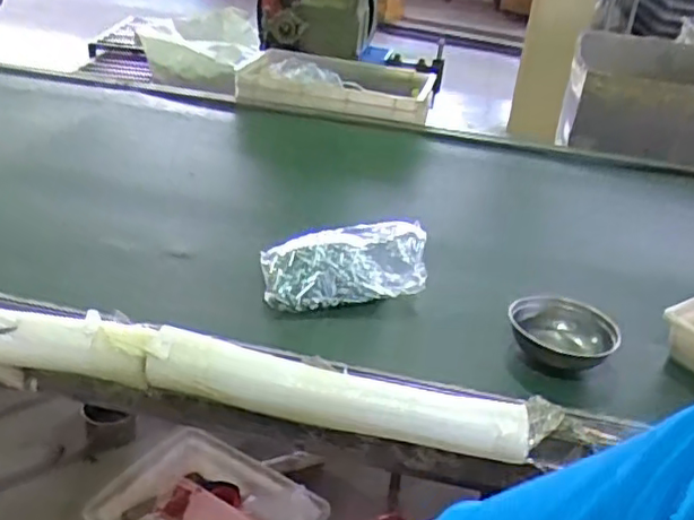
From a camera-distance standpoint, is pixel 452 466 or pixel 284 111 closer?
pixel 452 466

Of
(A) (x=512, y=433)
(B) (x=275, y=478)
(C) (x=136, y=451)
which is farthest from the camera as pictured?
(C) (x=136, y=451)

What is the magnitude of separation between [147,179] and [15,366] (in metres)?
0.617

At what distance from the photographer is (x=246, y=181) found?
1.556 metres

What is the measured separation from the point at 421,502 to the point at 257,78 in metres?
1.355

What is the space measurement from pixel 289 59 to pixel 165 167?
91.8 cm

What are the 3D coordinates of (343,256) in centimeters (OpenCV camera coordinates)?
(-0.6, -0.6, 113.2)

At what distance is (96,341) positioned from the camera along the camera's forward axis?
3.079 feet

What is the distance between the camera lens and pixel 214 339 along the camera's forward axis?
0.948 m

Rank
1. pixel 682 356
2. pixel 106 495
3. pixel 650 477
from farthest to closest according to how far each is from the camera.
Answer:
pixel 106 495
pixel 682 356
pixel 650 477

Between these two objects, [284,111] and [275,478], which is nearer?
[275,478]

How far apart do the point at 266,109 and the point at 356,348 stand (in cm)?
116.2

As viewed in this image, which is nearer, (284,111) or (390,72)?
(284,111)

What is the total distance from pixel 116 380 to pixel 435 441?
43.3 cm

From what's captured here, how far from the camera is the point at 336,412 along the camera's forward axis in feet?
2.930

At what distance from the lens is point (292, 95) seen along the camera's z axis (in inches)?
86.76

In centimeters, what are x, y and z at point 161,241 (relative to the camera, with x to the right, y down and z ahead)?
(-32.0, -3.2, 120.7)

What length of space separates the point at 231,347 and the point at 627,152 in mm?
1391

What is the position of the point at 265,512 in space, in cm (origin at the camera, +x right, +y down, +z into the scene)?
(-20.3, 62.7, 174.1)

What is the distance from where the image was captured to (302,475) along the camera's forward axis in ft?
6.259

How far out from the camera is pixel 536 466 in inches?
34.54

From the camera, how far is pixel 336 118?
214.9 centimetres

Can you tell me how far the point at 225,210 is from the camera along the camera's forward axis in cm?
143.0
